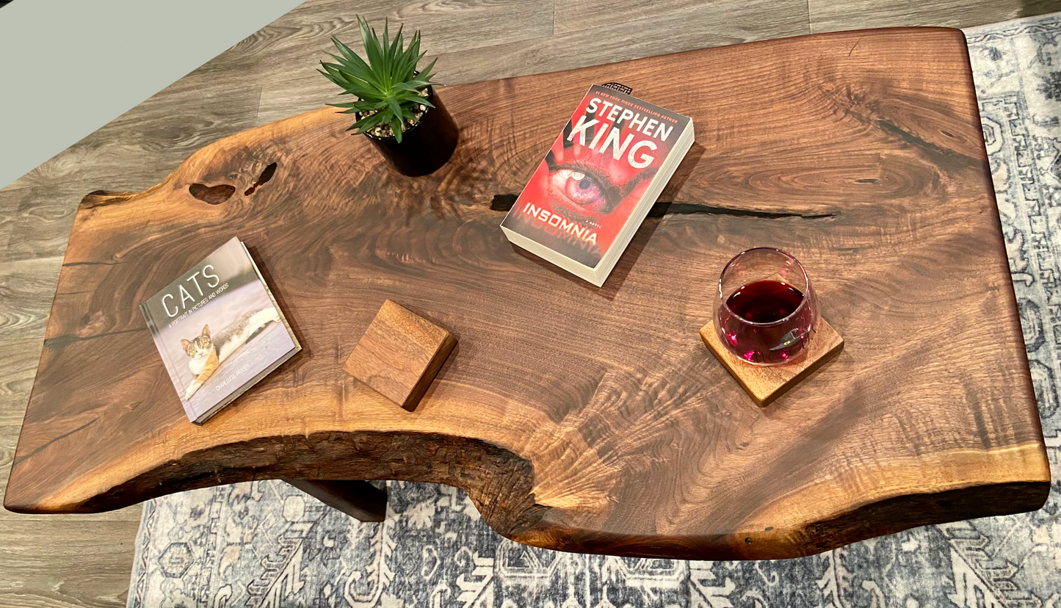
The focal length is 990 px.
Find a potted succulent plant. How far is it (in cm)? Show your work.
Location: (393, 101)
Edge pixels: (357, 17), (437, 168)
Size in the image = √((437 − 357)² + (168 − 17)²) = 171 px
Real size ≈ 17.4 cm
Distance from the camera = focal length × real size ÷ size in the image = 990 × 17.4 ÷ 171 = 100.7 cm
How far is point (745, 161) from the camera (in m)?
0.99
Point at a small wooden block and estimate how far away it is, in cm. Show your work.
Location: (776, 374)
Edge pixels: (726, 368), (843, 348)
Size in the image = √((843 − 726)² + (368 − 348)²) = 119 px
Real size ≈ 10.4 cm
Distance from the camera = focal length × real size ÷ size in the image = 990 × 10.4 ÷ 119 = 86.5 cm
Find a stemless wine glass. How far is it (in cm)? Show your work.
Location: (765, 307)
Edge pixels: (757, 247), (772, 364)
Size in the image = √((772 − 757)² + (364 − 247)²) = 118 px
Real size ≈ 10.4 cm
Distance from the camera = focal length × real size ÷ size in the image = 990 × 10.4 ÷ 118 = 87.3 cm
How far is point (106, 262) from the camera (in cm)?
114.8
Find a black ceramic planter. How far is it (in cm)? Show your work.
Location: (421, 141)
Edge pixels: (391, 164), (452, 118)
Size in the image = √((452 − 391)² + (164 − 118)²) = 76 px
Real size ≈ 8.0 cm
Distance from the camera = focal length × real size ÷ size in the image = 990 × 8.0 ÷ 76 = 104.2 cm
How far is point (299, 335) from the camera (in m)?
1.02
